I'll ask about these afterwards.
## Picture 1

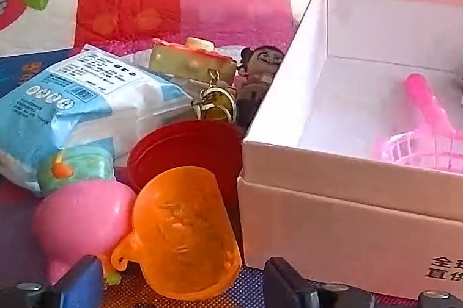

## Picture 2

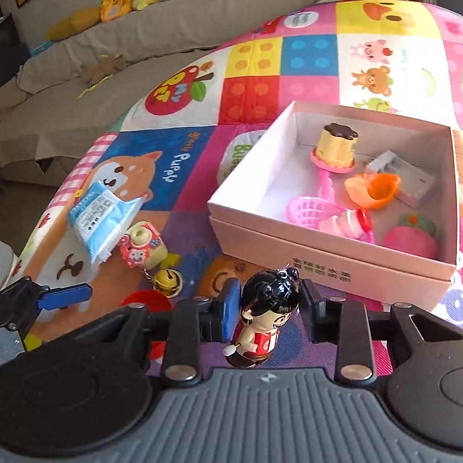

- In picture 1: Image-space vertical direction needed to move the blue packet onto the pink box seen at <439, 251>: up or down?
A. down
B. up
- A
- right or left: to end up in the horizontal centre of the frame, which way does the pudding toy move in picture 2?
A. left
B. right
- A
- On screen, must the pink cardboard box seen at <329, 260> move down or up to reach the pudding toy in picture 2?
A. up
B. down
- A
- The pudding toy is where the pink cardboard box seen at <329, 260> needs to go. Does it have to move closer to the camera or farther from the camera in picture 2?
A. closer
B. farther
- B
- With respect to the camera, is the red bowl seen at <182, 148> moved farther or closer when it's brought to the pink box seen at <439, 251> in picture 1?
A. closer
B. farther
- A
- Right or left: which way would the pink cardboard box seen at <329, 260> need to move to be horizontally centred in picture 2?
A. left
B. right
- A
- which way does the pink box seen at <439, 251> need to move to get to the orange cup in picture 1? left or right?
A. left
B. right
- A
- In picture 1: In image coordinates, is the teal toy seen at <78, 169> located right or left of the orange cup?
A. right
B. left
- B
